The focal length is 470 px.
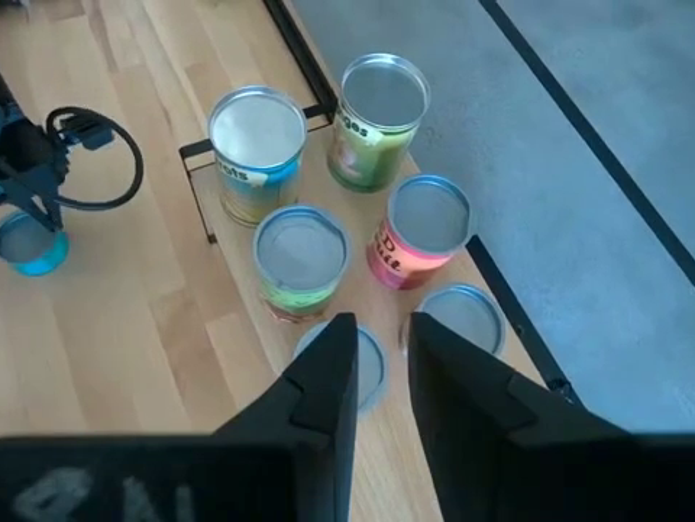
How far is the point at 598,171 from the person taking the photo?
1.732 metres

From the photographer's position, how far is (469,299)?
355 mm

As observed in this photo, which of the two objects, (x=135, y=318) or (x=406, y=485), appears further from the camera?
(x=135, y=318)

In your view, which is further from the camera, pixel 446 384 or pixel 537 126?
pixel 537 126

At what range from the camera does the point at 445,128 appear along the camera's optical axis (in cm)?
168.1

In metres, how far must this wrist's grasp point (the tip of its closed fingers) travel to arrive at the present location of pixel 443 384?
0.029

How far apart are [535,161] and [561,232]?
0.277 meters

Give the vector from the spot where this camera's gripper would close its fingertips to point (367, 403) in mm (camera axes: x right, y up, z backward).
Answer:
(6, -74, -199)

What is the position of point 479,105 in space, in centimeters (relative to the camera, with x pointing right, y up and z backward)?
(48.5, 57.2, -174.8)

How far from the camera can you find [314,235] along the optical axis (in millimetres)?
324

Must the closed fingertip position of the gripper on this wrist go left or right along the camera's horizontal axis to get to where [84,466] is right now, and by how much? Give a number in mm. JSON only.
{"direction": "left", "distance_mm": 26}

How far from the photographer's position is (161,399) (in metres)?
0.476

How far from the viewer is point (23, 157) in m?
0.384

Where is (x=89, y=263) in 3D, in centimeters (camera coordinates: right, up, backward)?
(-28.9, -0.2, -51.4)

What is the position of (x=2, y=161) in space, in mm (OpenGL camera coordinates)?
(-281, 81, -369)

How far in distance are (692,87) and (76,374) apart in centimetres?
240.1

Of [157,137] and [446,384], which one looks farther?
[157,137]

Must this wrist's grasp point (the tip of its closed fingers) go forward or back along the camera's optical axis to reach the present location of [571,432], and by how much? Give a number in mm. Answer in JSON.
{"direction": "back", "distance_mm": 50}

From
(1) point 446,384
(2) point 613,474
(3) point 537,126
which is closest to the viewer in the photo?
(2) point 613,474

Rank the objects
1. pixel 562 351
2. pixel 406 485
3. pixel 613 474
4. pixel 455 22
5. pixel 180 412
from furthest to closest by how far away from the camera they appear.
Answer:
pixel 455 22 > pixel 562 351 > pixel 180 412 > pixel 406 485 > pixel 613 474

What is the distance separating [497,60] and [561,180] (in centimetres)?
54.8

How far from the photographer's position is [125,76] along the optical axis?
60.8cm

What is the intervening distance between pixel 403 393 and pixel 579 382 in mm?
1246

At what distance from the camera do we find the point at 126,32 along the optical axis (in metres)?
0.633

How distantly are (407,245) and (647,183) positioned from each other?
1.790 metres

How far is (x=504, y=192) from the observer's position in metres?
1.625

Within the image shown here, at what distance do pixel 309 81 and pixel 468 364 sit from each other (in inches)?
24.48
